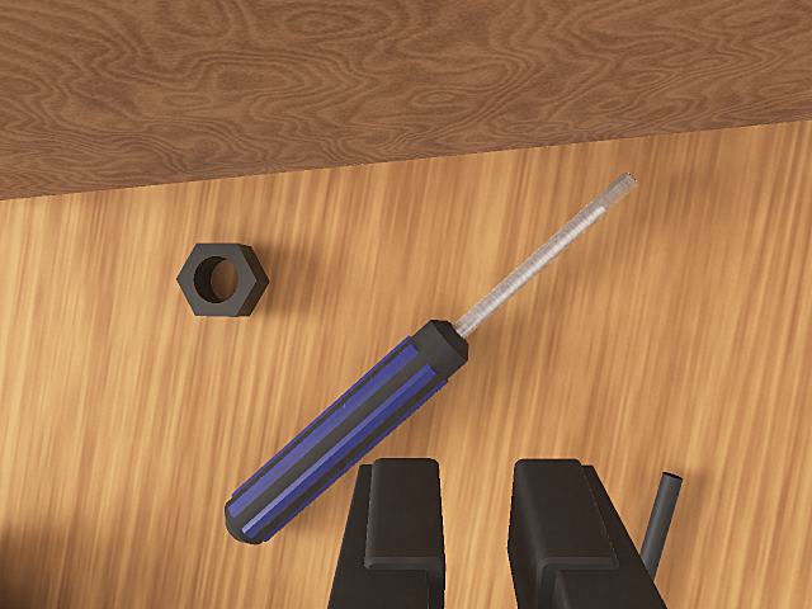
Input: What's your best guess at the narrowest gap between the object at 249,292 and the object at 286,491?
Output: 3.4 centimetres.
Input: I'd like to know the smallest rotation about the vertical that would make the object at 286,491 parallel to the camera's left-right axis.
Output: 42 degrees.
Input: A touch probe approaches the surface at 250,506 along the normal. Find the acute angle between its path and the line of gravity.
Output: 7 degrees.
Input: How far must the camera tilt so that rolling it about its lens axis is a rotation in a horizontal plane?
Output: 8 degrees.
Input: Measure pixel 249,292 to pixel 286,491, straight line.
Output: 5.1 centimetres.
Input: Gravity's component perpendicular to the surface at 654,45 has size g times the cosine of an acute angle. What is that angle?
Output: 90 degrees.
